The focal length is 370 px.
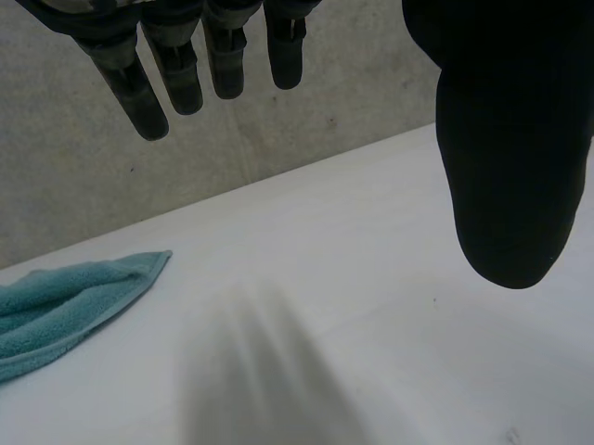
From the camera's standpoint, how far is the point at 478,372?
200mm

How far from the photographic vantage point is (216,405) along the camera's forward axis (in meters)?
0.23

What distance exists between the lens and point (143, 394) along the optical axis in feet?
0.82

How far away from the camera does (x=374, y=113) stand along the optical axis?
830mm

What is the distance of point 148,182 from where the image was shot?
70.7 centimetres

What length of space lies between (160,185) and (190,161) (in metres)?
0.08

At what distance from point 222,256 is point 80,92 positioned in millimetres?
438

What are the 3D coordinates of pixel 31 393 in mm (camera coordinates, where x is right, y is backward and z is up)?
(-207, -280, -131)

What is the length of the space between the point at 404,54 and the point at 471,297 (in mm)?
717

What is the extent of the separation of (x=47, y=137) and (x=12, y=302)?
0.41 m

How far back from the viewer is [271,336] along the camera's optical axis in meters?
0.27

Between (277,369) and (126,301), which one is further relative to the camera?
(126,301)

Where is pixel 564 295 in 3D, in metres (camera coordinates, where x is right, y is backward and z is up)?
(0.176, -0.238, -0.046)

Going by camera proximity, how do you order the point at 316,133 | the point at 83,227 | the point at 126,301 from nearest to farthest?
the point at 126,301
the point at 83,227
the point at 316,133

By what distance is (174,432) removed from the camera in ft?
0.70

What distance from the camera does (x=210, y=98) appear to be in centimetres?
70.3

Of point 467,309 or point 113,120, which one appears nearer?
point 467,309

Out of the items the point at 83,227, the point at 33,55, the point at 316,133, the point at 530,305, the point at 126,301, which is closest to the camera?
the point at 530,305

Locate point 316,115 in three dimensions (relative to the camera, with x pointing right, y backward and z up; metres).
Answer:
(0.041, -0.785, 0.238)

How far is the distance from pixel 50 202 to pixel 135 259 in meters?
0.35

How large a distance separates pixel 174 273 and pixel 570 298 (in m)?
0.38

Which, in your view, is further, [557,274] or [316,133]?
[316,133]

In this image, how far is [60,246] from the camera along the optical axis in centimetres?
68.4
